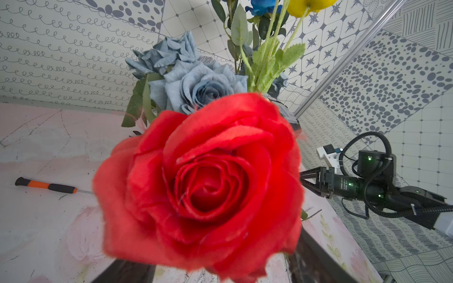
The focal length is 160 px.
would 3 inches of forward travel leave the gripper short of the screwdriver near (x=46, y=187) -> Yep
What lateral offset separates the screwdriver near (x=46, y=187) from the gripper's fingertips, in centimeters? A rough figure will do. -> 36 centimeters to the left
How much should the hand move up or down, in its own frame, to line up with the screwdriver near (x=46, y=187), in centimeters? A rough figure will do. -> 14 centimeters down
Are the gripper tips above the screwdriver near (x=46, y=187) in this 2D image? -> Nope
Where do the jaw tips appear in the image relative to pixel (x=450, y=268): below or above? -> Above
